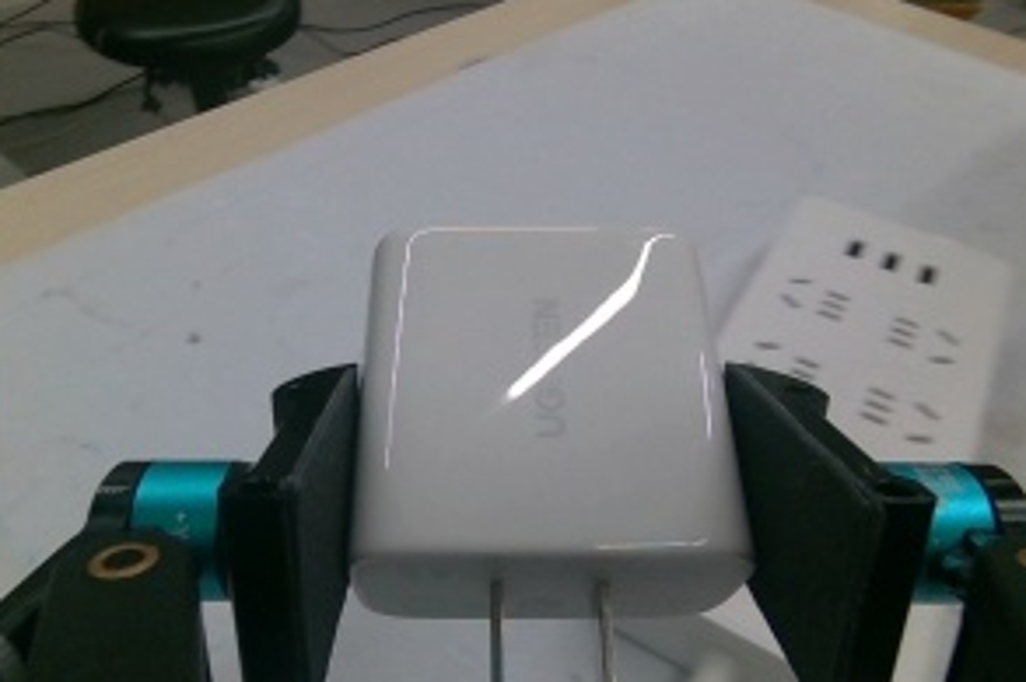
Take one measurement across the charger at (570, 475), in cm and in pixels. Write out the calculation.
Actual span: about 4.7 cm
Edges: (358, 475), (733, 475)
Span in the image = 733 - 358 = 375 px
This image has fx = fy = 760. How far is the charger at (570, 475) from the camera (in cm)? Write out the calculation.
Depth = focal length * actual span / span in the image = 760 * 4.7 / 375 = 9.5 cm
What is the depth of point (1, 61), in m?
1.75
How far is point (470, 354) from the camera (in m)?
0.10
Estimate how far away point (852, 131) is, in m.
0.43
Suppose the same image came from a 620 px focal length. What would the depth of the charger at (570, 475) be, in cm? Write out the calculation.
Depth = focal length * actual span / span in the image = 620 * 4.7 / 375 = 7.8 cm
